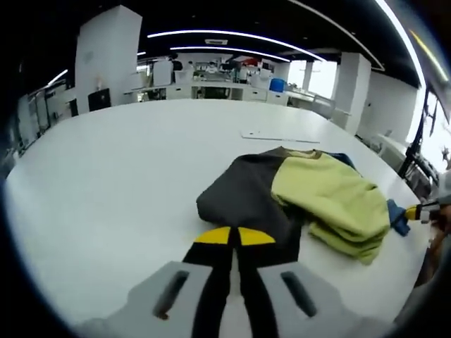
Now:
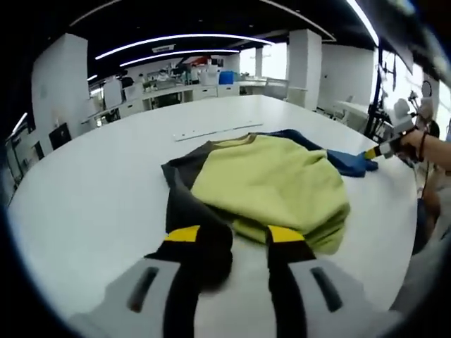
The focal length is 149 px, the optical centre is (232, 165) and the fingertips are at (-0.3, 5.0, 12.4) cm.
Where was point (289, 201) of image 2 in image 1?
[353, 214]
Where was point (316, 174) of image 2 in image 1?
[373, 198]
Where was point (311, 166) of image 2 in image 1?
[369, 191]
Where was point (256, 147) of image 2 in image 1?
[322, 164]
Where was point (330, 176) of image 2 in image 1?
[381, 202]
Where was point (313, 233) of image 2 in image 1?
[364, 243]
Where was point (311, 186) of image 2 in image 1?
[369, 206]
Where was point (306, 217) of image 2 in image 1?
[365, 228]
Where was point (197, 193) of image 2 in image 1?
[279, 193]
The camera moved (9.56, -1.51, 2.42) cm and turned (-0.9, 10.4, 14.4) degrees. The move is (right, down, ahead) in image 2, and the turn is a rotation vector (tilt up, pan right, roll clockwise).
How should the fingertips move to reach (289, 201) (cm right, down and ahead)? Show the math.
Same point in image 1: (353, 214)
Lens distortion: too large to triangulate
Depth ≈ 16.5 cm
Right of the camera ≈ 6.8 cm
Down from the camera ≈ 4.2 cm
From the fingertips = (right, down, depth) - fingertips = (6.8, 4.2, 16.5) - (-0.3, 5.0, 12.4) = (7.1, -0.8, 4.1) cm
Between the fingers? no
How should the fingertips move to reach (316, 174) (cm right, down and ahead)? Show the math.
Same point in image 1: (373, 198)
Lens distortion: too large to triangulate
Depth ≈ 17.7 cm
Right of the camera ≈ 11.4 cm
Down from the camera ≈ 1.1 cm
From the fingertips = (right, down, depth) - fingertips = (11.4, 1.1, 17.7) - (-0.3, 5.0, 12.4) = (11.7, -3.9, 5.3) cm
Between the fingers? no
